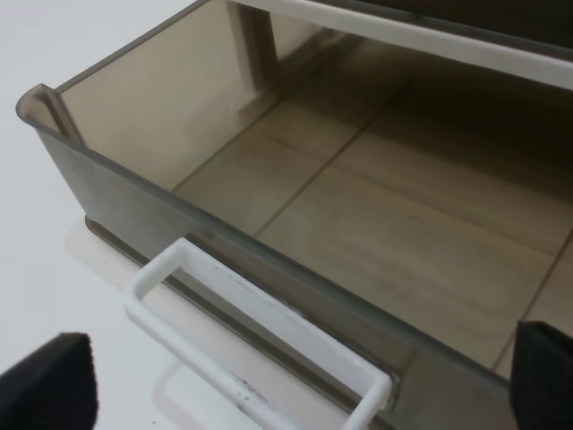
Prompt: What's the z-distance of the spot at pixel column 475, row 261 from the camera? A rough figure will do. Say it as you would aloud.
Response: twenty-nine centimetres

Prompt: Range to the spot at pixel column 73, row 145? A rough figure will do. Say it as you would aloud.
Response: twenty-five centimetres

Prompt: Which has the larger depth value, the drawer at pixel column 359, row 225 or the spot at pixel column 366, row 371?
Response: the drawer at pixel column 359, row 225

Prompt: How much distance separates the camera from the spot at pixel column 277, row 384? A rough figure will do. Say it as you would aloud.
Response: twenty-five centimetres

Prompt: the spot at pixel column 439, row 130 further than 20 centimetres from cam
(Y/N)
Response: Y

Prompt: From where the camera sits, does the spot at pixel column 218, row 273 lie nearer than the spot at pixel column 12, row 259? (Y/N)
Response: Y

Prompt: Based on this photo, what's the distance between the spot at pixel column 218, row 273 and the drawer at pixel column 359, row 225? A rough figure will do. Say it as you would aloud.
Response: twelve centimetres

